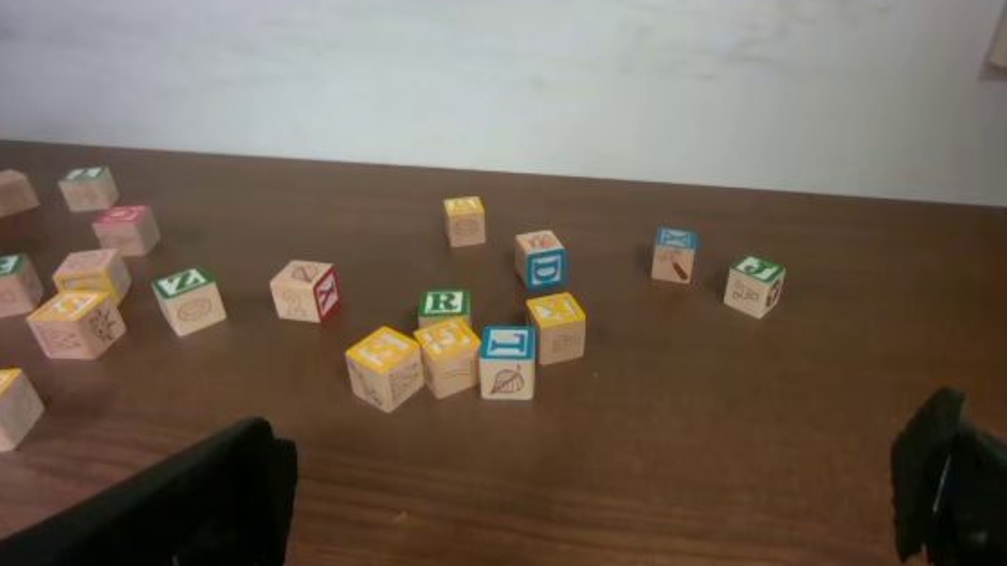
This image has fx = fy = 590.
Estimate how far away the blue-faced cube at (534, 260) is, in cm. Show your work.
Physical size ≈ 3.8 cm
Edges: (516, 260), (566, 260)
Size in pixels = 566 - 516 = 50 px
Depth = focal length × physical size / size in pixels = 590 × 3.8 / 50 = 44.8 cm
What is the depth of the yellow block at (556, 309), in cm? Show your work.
Physical size ≈ 3.0 cm
Edges: (532, 314), (578, 305)
Size in pixels = √((578 - 532)² + (314 - 305)²) = 47 px
Depth = focal length × physical size / size in pixels = 590 × 3.0 / 47 = 37.7 cm
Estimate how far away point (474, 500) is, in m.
0.284
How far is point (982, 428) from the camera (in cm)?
33.6
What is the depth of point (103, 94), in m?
0.645
